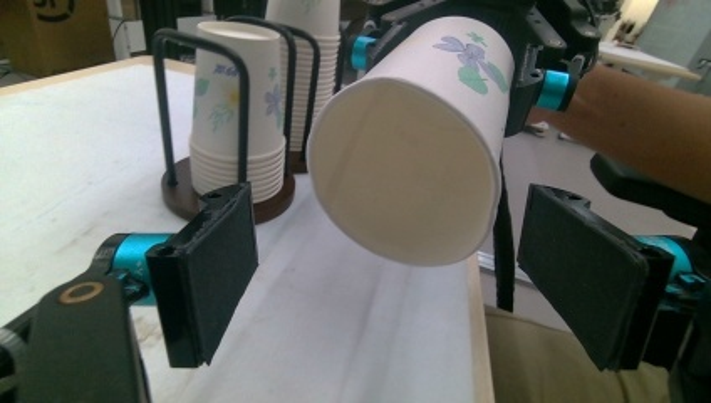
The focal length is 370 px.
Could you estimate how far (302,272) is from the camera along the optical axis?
24.8cm

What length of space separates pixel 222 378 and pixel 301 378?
3.9 centimetres

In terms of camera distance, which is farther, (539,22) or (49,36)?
(49,36)

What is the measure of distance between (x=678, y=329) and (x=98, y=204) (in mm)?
328

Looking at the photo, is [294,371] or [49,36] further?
[49,36]

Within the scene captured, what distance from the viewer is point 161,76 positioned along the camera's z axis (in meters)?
0.24

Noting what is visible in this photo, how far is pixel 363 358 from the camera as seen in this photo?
20.0 centimetres

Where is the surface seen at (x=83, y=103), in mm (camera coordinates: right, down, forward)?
(-314, -113, 416)

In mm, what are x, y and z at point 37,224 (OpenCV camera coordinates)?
(-216, 15, 246)

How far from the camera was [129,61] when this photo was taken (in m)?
0.57

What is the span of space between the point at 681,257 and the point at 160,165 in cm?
35.9

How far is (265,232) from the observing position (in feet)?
0.91

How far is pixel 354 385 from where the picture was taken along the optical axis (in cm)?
18.7

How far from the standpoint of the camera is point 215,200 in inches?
3.75

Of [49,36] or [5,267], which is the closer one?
[5,267]

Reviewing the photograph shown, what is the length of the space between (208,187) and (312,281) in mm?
108

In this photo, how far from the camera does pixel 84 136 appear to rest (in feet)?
1.16

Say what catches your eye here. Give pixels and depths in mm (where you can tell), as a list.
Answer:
- rack (243,120): 234 mm
- cup (420,151)
